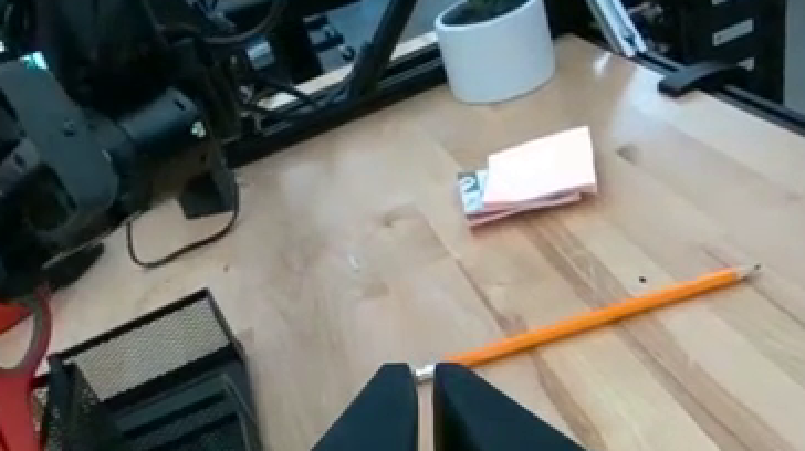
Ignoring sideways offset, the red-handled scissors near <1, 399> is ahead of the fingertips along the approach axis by 15.1 cm.
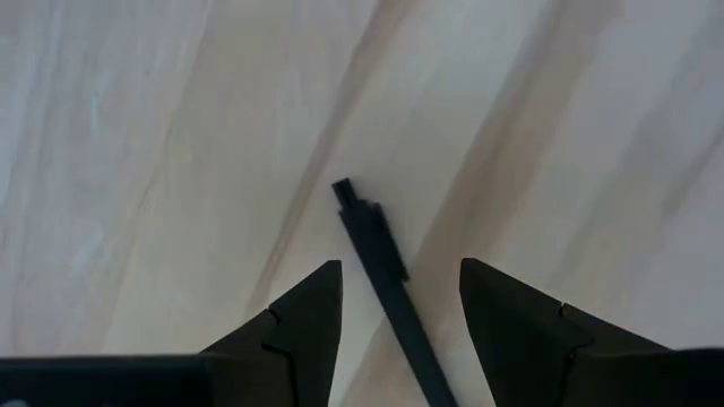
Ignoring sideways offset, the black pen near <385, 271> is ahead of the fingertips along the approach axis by 1.7 cm.
